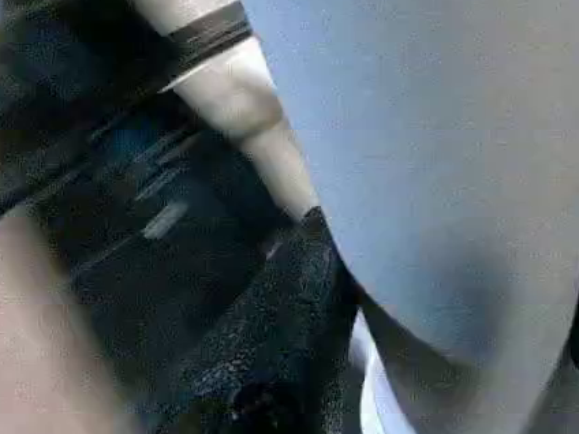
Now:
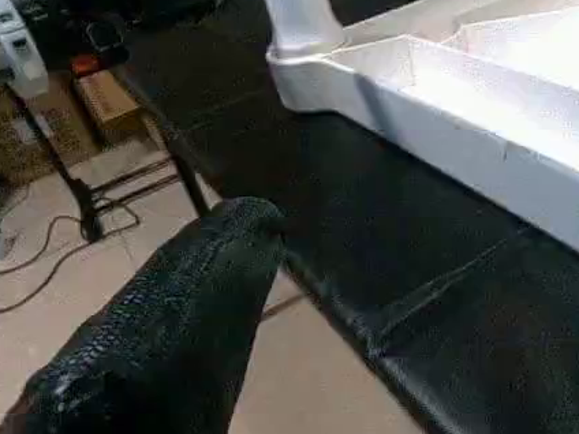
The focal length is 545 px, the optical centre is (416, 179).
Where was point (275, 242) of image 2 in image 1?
on the gripper
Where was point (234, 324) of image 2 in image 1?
on the gripper
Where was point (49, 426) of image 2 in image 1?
on the gripper
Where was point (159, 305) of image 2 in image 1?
on the gripper
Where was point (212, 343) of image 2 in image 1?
on the gripper
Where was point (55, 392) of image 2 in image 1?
on the gripper
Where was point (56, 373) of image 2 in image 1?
on the gripper
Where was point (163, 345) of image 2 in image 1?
on the gripper
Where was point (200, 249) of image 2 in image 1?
on the gripper
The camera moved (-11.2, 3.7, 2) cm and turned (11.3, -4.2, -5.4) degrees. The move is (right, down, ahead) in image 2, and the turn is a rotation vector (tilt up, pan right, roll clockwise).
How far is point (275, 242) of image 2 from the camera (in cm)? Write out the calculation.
Same point in image 1: it moves with the camera, so can't triangulate
Depth by eye: about 8.8 cm
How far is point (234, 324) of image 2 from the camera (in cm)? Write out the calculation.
Same point in image 1: it moves with the camera, so can't triangulate
Depth by eye: about 7.7 cm
